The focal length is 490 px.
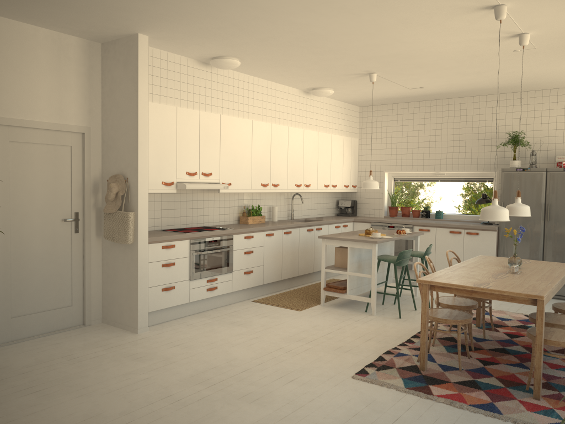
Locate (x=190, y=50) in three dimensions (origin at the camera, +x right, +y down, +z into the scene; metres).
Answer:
(-0.98, -1.69, 5.24)

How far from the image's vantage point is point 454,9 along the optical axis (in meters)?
3.90

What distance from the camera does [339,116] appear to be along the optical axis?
27.1 feet

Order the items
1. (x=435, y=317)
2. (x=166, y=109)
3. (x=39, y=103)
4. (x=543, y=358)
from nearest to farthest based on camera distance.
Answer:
(x=435, y=317)
(x=543, y=358)
(x=39, y=103)
(x=166, y=109)

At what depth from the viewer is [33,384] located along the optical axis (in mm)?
3563

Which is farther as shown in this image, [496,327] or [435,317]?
[496,327]

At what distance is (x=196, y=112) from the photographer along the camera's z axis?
5.66 meters

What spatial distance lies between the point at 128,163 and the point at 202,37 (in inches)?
56.0

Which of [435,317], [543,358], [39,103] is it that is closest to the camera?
[435,317]

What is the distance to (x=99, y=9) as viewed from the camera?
404 centimetres

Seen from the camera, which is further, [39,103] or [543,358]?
[39,103]

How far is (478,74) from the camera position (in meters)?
6.16

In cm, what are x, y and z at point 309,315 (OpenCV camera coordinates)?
(31, 122, 557)

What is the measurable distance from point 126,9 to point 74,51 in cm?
109

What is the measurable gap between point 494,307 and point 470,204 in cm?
221

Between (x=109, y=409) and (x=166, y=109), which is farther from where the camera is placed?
(x=166, y=109)

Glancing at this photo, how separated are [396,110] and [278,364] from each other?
560 cm

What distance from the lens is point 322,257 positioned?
19.6 feet

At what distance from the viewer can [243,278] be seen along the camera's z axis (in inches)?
240

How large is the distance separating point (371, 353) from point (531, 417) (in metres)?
1.44

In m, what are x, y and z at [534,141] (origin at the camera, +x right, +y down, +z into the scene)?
(3.66, -0.97, 7.11)

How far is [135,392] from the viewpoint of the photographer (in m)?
3.46

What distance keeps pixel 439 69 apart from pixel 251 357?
13.3 feet
